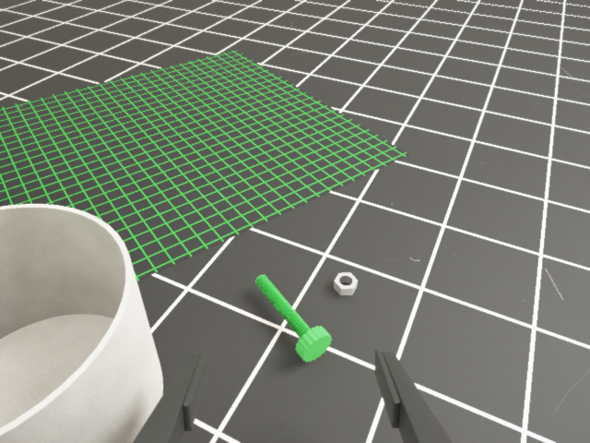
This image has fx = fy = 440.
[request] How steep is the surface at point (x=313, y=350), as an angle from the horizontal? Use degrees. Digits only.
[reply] 90
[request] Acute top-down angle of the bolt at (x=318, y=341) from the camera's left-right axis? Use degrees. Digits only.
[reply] 55
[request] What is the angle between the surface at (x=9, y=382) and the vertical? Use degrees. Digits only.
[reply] 90
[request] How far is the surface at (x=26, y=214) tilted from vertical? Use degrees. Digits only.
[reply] 2
